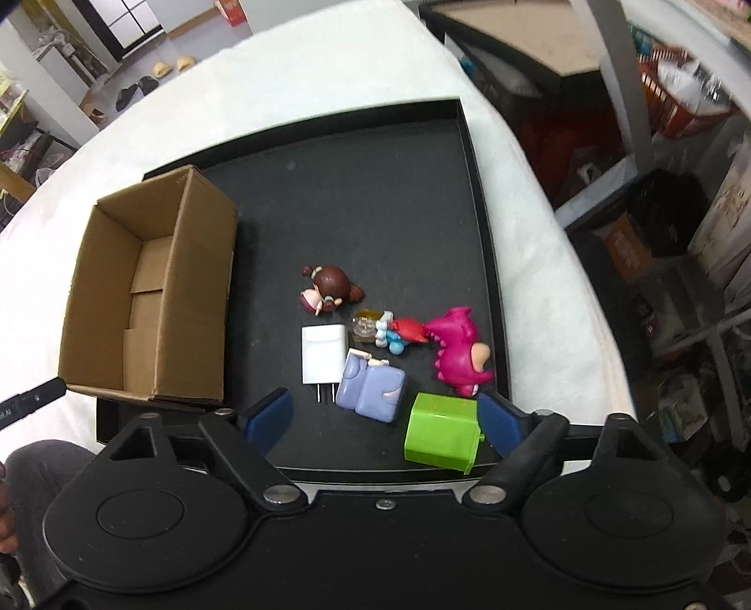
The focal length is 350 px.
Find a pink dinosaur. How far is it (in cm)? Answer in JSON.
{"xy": [457, 350], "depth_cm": 25.0}
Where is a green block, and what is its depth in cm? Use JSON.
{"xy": [441, 433], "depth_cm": 21.7}
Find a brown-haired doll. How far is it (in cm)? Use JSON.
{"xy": [331, 286], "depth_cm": 27.8}
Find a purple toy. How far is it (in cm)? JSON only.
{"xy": [372, 384], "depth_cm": 23.9}
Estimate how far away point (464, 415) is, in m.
0.221
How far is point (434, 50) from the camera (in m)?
0.398
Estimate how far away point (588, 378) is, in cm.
24.4
